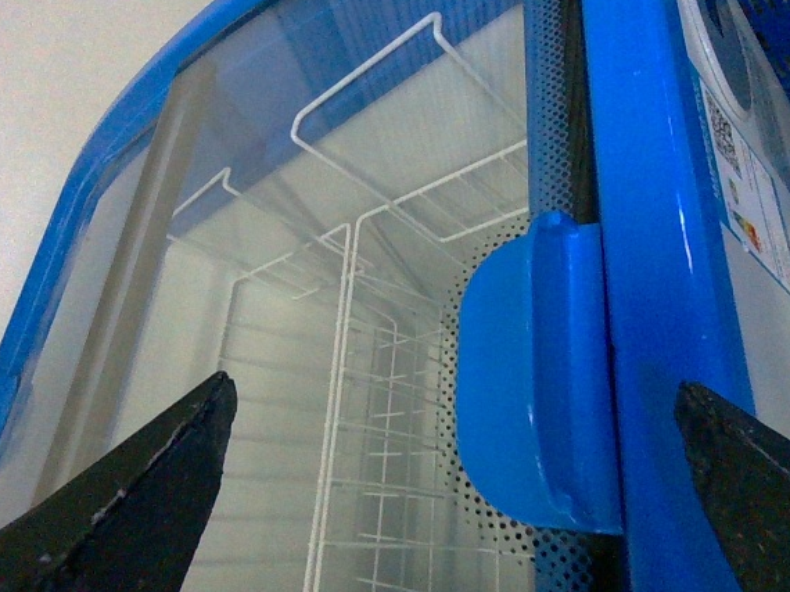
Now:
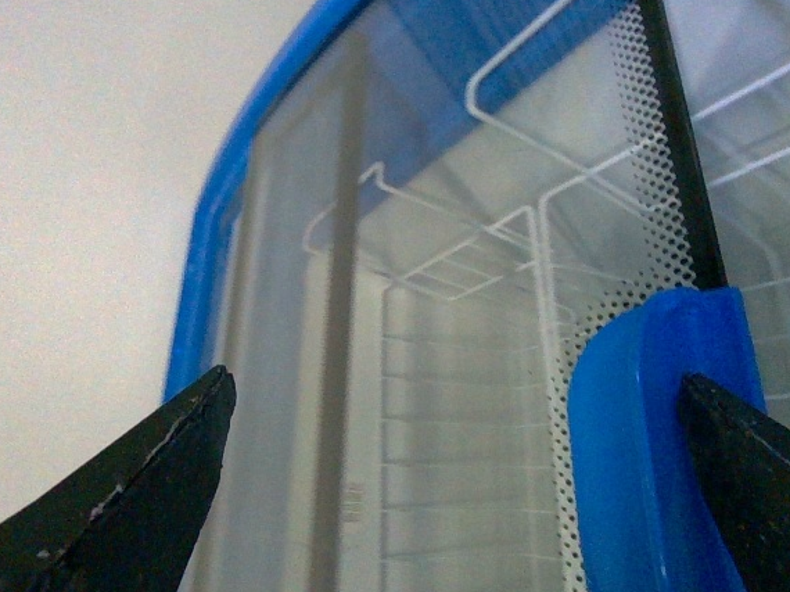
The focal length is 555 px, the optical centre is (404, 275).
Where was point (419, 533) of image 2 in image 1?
[229, 499]
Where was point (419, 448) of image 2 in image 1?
[242, 425]
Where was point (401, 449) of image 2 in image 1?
hidden
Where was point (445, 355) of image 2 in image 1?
[282, 347]
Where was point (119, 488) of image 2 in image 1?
on the gripper
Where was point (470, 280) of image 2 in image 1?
[311, 283]
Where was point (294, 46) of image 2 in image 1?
[163, 60]
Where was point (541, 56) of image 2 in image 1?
[345, 107]
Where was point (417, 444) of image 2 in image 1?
[242, 421]
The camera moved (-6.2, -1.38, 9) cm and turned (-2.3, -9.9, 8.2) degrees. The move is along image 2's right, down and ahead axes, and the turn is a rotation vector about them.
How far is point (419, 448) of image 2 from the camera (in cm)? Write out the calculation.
In image 1: (242, 425)
Lens distortion: small
Without the rotation = (242, 425) rotated by (2.3, 9.9, -8.2) degrees = (363, 411)
Parallax in x = 363 - 419 = -56 px
Pixels from centre = 363 - 404 = -41 px
Depth = (focal length * move right - pixels from centre * move ahead) / parallax = (555 * (-6.2) - (-41) * 9) / (-56) = (-3441 - (-369)) / (-56) = -3072 / (-56) = 54.9 cm
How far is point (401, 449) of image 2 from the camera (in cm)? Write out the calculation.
In image 1: hidden, so can't triangulate
Depth: about 53.3 cm
